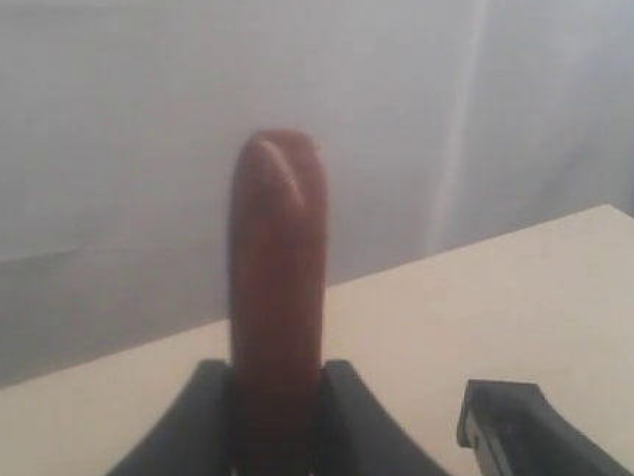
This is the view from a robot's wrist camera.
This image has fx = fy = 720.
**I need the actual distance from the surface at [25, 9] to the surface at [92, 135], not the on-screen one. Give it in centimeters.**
14.3 cm

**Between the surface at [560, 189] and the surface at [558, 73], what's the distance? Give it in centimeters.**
21.6 cm

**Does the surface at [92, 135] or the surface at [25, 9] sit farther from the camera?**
the surface at [92, 135]

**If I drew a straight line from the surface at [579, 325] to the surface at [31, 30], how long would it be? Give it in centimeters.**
56.1 cm

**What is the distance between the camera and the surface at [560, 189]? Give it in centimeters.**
116.1 cm

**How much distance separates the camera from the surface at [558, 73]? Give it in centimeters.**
101.4 cm

